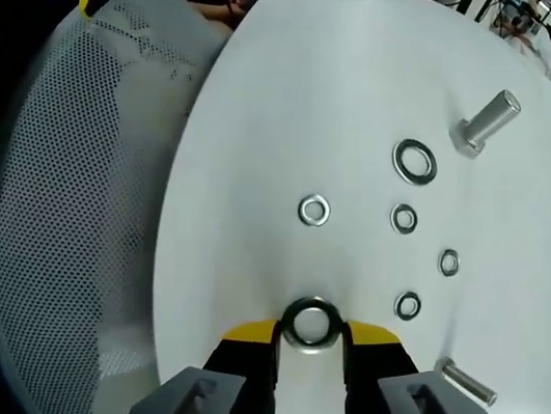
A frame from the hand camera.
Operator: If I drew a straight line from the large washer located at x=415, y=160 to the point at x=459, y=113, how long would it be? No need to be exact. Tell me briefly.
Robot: Estimated: 3 inches.
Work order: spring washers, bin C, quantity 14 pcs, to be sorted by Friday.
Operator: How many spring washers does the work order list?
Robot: 14 pcs
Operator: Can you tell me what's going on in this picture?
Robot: A gripper with yellow-and-black fingers is at a metal ring over a white table where smaller rings and two bolts are scattered.
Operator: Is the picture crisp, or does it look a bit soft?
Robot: A bit soft
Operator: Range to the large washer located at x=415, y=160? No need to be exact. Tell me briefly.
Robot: 5 inches, roughly.
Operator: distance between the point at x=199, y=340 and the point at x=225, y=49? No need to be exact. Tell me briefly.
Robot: Around 10 inches.
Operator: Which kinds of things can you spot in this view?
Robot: Metal rings, bolts, gripper, white table, mesh chair
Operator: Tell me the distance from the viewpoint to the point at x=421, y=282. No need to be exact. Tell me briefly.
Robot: Around 4 inches.
